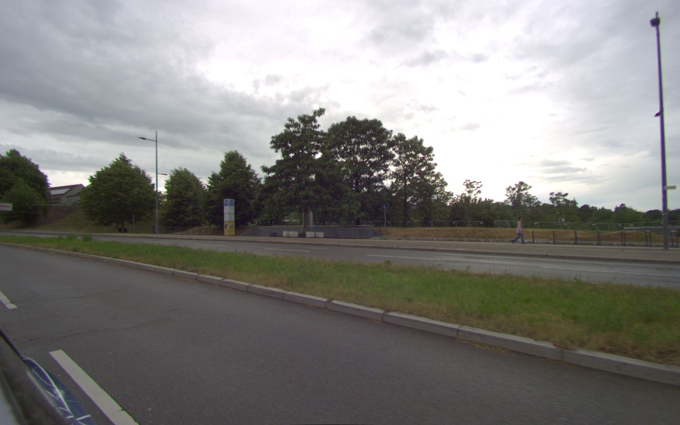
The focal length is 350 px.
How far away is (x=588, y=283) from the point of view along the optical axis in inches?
260

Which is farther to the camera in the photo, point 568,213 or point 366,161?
point 568,213

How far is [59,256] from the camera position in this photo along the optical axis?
14.5 meters

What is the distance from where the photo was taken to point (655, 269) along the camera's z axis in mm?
9580

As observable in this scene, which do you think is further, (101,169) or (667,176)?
(101,169)

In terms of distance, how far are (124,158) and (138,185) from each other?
10.4m

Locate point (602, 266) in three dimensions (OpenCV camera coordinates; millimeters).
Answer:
(7867, 1568, 10384)

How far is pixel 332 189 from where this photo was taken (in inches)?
1194

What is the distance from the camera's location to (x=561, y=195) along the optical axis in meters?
76.4

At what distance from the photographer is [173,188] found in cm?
4949

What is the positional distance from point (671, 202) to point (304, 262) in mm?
15919

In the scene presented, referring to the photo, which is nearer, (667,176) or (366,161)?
(667,176)

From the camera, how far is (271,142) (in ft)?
102

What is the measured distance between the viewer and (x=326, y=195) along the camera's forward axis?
1141 inches

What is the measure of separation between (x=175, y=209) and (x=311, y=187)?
27442 millimetres

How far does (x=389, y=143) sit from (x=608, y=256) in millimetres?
32183

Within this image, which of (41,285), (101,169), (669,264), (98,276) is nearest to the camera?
(41,285)

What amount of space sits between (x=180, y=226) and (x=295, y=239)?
98.5 ft

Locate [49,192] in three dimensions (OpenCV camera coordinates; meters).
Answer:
(-55.32, -3.59, 68.60)

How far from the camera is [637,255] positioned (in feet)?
39.5

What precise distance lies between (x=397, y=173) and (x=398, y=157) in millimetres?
4285

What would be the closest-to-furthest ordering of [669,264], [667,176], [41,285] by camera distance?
[41,285] → [669,264] → [667,176]

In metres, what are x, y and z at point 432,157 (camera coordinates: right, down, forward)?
(12.36, -6.63, 44.43)
